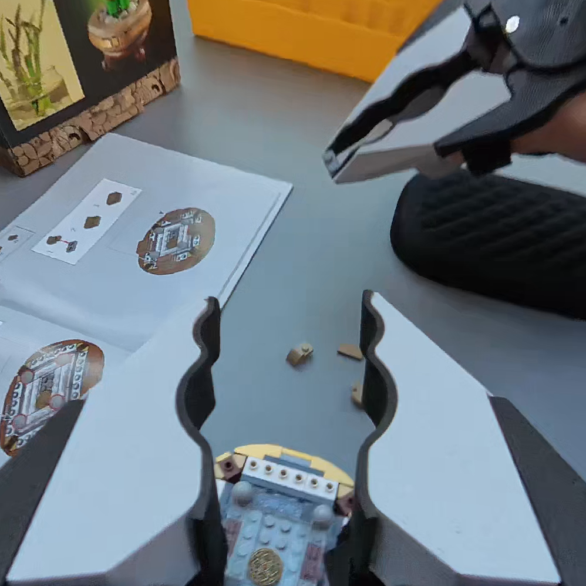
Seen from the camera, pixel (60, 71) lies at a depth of 38 centimetres.
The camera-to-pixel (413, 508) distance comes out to 7 centimetres.
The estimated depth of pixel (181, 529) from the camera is 7 centimetres.
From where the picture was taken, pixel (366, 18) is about 48 centimetres away.
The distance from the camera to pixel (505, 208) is 38 centimetres.
